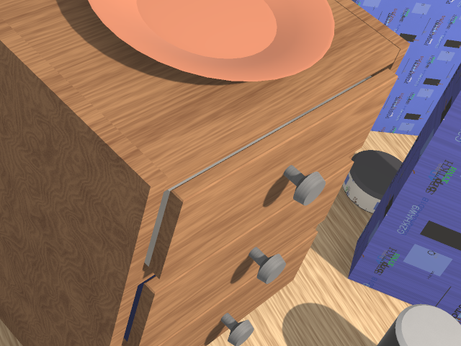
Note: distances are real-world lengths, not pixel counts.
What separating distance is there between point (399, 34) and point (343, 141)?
35.1 cm

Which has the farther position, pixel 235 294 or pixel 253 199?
pixel 235 294

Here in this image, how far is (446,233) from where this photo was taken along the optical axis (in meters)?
0.80

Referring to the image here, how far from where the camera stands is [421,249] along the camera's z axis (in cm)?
83.0

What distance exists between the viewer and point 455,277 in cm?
84.2

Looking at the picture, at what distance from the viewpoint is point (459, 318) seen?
2.892ft

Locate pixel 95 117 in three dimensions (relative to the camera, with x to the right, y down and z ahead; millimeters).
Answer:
(-86, -35, 505)

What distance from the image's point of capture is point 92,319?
611 mm

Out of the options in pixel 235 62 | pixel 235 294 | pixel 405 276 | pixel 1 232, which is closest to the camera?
pixel 235 62

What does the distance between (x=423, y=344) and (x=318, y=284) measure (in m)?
0.18

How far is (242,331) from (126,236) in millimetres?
244

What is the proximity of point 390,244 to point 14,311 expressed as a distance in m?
0.39

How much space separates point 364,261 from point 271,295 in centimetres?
11.6

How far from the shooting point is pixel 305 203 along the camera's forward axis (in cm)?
59.3

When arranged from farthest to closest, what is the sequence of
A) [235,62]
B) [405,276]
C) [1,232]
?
[405,276] > [1,232] > [235,62]

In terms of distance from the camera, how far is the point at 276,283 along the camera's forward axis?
31.94 inches

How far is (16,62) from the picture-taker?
53.0 cm

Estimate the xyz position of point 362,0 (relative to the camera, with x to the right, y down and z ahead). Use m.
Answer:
(0.153, -0.200, 0.915)

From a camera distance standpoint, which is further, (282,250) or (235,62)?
(282,250)

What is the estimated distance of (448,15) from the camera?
0.95 metres

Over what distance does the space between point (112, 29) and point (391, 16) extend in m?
0.49

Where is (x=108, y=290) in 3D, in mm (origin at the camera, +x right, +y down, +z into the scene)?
(-88, 85, 572)

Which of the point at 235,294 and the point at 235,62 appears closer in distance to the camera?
the point at 235,62
